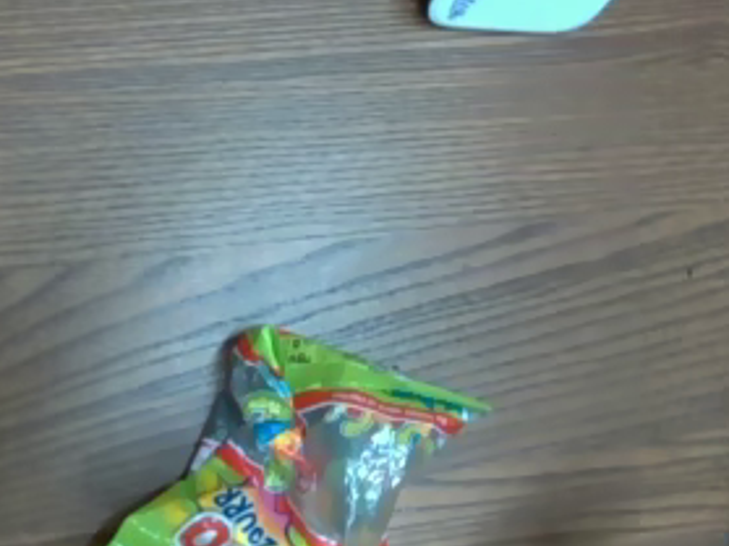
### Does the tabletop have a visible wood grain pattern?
Yes, it does.

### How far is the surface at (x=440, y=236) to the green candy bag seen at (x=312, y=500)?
152mm

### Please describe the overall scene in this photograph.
The photograph looks down on a brown surface with a wood grain pattern. A crumpled, colorful package with green and red areas and a transparent section lies near the bottom, partly outside the frame. Part of a white object with dark markings is visible at the top edge.

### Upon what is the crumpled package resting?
The crumpled package is resting on a brown wood-grain surface.

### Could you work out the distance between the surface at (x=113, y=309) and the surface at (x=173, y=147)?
83mm

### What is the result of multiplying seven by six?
Seven multiplied by six equals forty-two.

